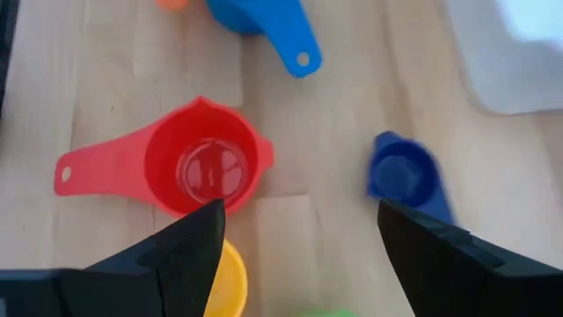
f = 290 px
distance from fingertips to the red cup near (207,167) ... 133 millimeters
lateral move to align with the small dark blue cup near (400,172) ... right: 84 millimeters
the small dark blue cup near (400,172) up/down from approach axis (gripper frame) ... down: 32 millimeters
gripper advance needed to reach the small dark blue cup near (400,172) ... 111 millimeters
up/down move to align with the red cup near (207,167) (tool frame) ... down: 28 millimeters
